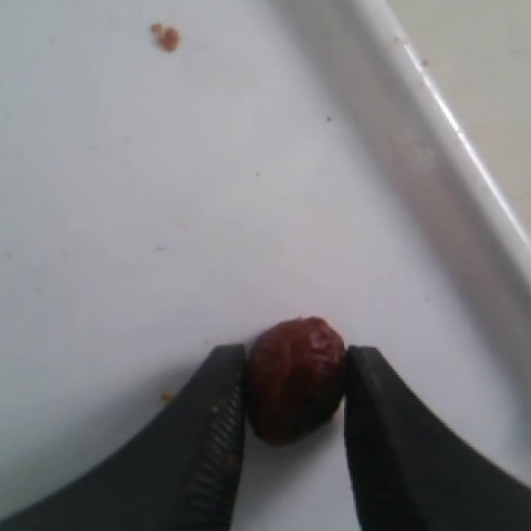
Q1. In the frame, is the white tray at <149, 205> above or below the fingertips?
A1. Above.

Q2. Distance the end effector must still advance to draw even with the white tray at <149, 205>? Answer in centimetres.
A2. 1.8 centimetres.

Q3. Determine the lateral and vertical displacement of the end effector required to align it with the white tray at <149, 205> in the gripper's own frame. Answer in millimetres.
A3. 35 millimetres left, then 36 millimetres up.

